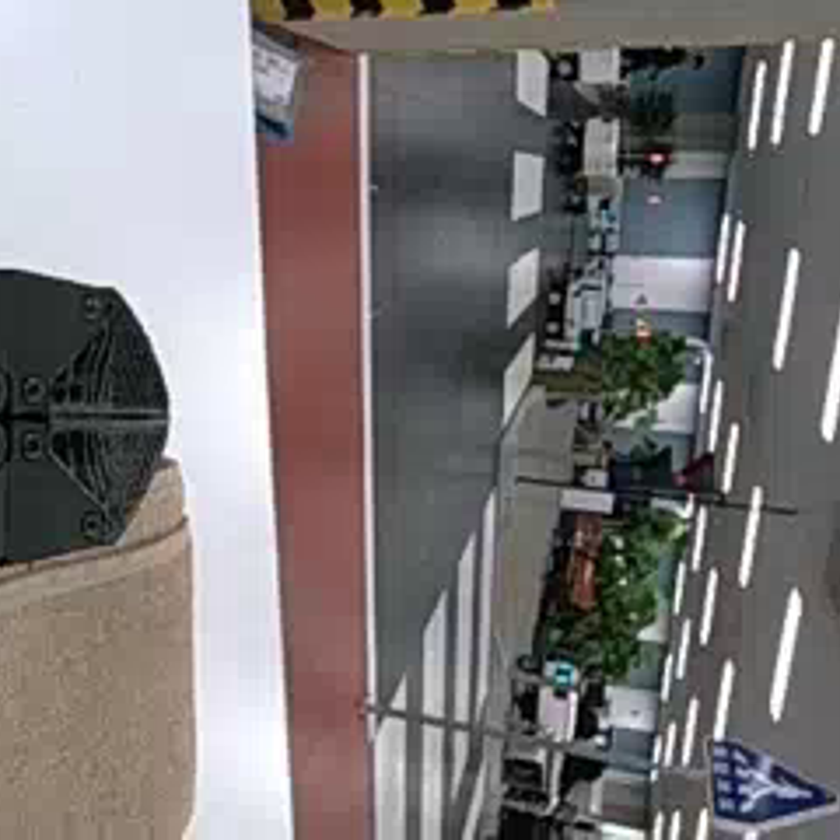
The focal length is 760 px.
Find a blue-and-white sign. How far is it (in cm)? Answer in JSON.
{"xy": [768, 796], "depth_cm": 305.0}
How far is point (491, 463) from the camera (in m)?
6.709
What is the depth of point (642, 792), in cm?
1158.7
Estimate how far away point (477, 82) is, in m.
4.889
